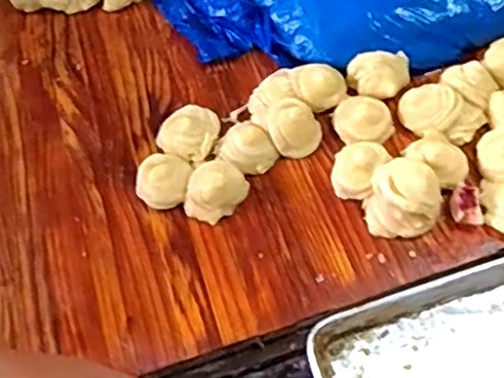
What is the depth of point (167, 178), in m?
0.767
